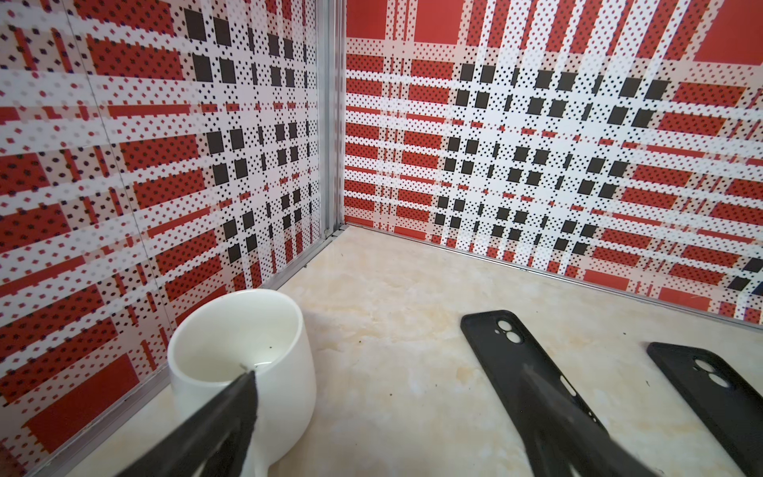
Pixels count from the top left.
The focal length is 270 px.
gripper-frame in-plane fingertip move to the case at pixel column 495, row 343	Right: 12.7 centimeters / down: 15.4 centimeters.
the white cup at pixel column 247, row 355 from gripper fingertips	18.6 centimeters.
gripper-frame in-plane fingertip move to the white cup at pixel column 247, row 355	Left: 11.8 centimeters / down: 10.1 centimeters.
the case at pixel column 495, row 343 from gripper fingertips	25.7 centimeters.
